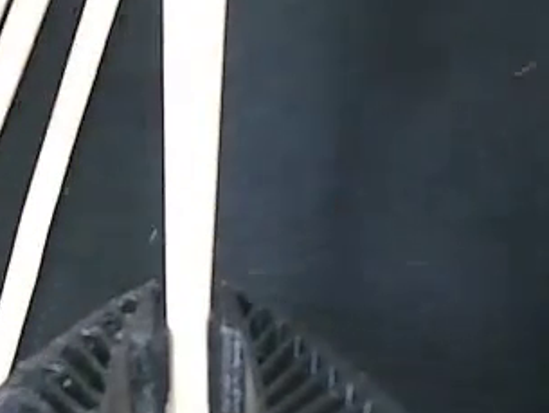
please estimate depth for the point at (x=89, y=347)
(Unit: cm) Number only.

11.4

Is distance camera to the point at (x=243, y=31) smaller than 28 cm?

Yes.

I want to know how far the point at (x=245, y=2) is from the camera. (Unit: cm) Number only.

16.5

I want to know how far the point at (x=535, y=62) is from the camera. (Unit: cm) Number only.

17.6

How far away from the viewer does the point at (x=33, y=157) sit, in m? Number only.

0.163

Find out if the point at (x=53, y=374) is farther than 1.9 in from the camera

Yes.

